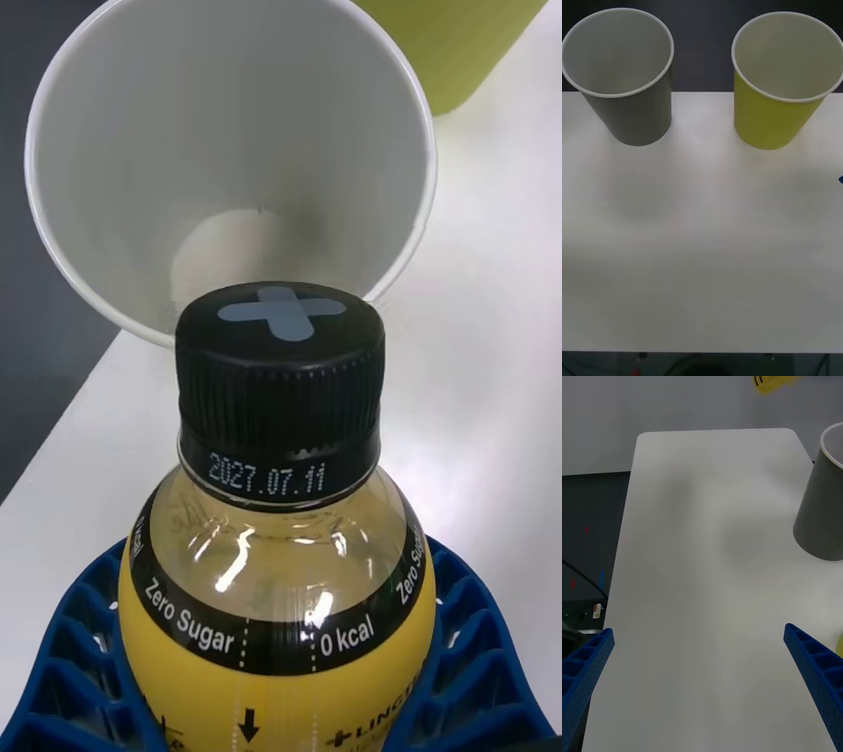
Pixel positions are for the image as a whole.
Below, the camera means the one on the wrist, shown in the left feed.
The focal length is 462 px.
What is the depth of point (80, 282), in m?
0.223
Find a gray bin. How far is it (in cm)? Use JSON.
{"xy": [234, 152], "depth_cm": 38.8}
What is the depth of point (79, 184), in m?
0.269
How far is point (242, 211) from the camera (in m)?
0.462
